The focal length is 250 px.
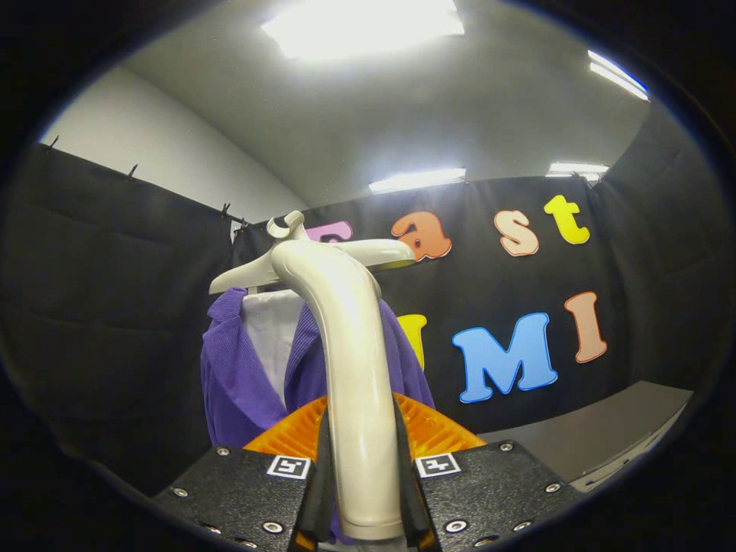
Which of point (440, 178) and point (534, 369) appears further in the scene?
point (440, 178)

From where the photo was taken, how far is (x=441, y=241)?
93.9 cm

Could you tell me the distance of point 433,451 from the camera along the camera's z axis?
68 millimetres

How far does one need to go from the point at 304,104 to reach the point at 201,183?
111.7 centimetres

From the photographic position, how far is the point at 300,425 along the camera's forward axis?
0.090 meters

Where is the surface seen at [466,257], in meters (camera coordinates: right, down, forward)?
(0.365, -0.079, 0.883)

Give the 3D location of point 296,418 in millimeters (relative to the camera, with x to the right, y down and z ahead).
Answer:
(-33, 76, 96)

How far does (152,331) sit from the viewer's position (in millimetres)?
622

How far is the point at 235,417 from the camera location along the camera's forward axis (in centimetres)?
27.4

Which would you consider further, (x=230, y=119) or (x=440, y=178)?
(x=440, y=178)

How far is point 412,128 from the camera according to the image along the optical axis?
1.965 metres

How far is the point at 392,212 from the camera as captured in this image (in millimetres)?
1040

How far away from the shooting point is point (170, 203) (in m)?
0.837

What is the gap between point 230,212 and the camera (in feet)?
4.245

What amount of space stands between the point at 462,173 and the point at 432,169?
360 mm

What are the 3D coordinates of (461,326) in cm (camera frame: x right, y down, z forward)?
(32.1, 19.3, 80.0)

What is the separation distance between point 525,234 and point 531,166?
96.26 inches

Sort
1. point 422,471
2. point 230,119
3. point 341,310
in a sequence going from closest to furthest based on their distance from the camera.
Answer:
1. point 422,471
2. point 341,310
3. point 230,119

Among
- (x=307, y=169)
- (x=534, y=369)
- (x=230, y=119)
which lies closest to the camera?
(x=534, y=369)

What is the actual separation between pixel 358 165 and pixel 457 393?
8.577 feet

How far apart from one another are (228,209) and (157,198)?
0.520 meters

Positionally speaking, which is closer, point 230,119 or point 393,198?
point 393,198

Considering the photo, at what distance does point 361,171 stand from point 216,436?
2.894 m
